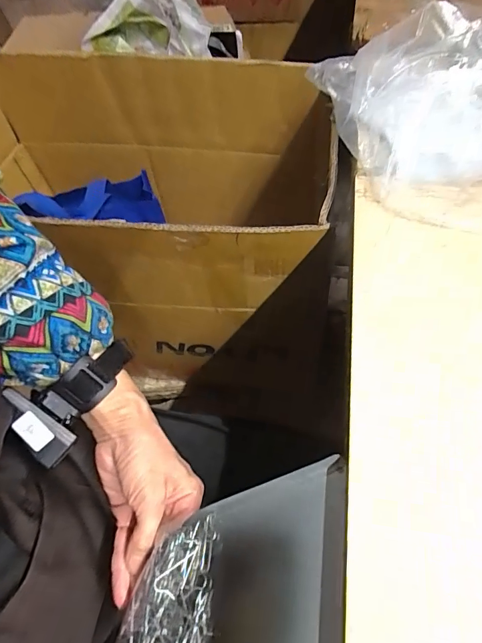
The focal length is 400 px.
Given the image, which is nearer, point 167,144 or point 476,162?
point 476,162

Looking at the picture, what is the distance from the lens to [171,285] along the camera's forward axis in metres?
0.513

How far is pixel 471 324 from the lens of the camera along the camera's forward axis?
277mm

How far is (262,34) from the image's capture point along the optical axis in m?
1.131

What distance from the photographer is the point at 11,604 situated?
286 mm

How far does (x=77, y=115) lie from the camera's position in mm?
705

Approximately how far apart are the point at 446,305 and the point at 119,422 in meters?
0.272

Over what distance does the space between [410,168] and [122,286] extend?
373 mm

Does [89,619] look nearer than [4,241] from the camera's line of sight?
No

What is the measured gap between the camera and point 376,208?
0.355 meters

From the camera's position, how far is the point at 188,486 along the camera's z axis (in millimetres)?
329

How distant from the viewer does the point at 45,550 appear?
0.310 m

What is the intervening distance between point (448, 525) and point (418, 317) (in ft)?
0.453

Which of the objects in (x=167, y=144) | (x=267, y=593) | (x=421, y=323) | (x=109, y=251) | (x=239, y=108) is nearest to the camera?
(x=267, y=593)

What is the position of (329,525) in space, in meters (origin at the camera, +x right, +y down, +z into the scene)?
(0.055, 0.122, 0.244)

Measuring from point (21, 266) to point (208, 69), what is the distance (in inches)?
18.05

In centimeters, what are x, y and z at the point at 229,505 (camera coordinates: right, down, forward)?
(-0.7, 12.9, 29.2)

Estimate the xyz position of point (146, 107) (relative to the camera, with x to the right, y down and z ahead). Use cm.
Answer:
(-15.9, -36.5, 67.7)

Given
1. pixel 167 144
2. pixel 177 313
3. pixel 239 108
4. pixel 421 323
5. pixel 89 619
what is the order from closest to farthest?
pixel 421 323, pixel 89 619, pixel 177 313, pixel 239 108, pixel 167 144

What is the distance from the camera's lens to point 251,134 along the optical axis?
0.678m

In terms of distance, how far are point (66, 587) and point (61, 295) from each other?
0.730 feet

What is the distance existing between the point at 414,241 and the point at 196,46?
59.4 cm

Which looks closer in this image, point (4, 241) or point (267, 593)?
point (267, 593)
